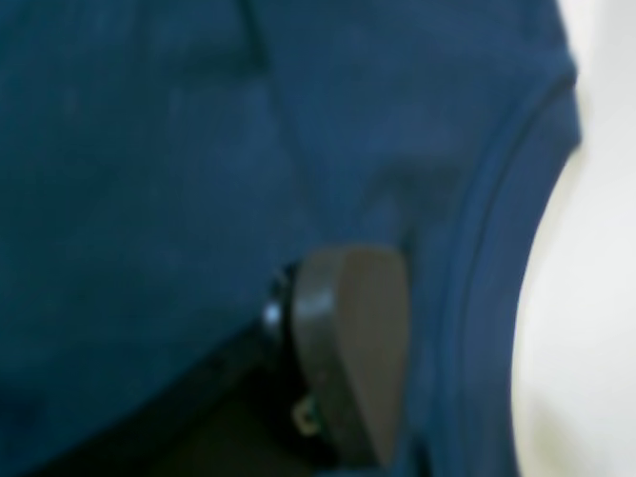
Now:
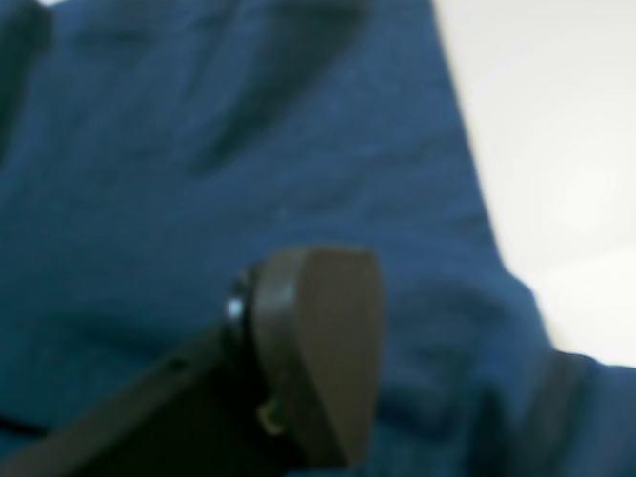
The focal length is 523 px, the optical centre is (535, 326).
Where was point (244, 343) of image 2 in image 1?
on the gripper
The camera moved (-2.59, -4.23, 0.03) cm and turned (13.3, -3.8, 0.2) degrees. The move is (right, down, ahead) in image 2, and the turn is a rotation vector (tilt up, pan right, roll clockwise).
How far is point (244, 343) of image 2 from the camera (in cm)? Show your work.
In image 1: it moves with the camera, so can't triangulate
Estimated depth: about 7.0 cm
